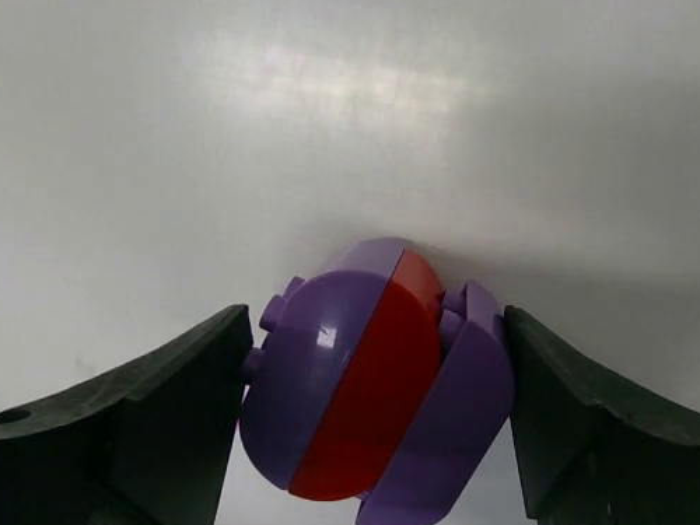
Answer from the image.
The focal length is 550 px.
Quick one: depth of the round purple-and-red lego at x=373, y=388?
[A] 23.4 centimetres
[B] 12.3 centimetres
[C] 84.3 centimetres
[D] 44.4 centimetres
[B]
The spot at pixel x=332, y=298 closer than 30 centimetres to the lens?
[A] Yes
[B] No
[A]
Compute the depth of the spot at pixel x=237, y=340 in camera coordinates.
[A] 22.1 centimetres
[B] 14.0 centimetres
[B]
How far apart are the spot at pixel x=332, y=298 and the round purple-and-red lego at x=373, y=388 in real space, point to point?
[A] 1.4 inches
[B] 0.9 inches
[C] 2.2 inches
[B]
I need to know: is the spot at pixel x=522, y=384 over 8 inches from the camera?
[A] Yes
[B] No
[B]
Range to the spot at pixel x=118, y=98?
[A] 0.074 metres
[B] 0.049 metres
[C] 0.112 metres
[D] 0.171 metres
[D]
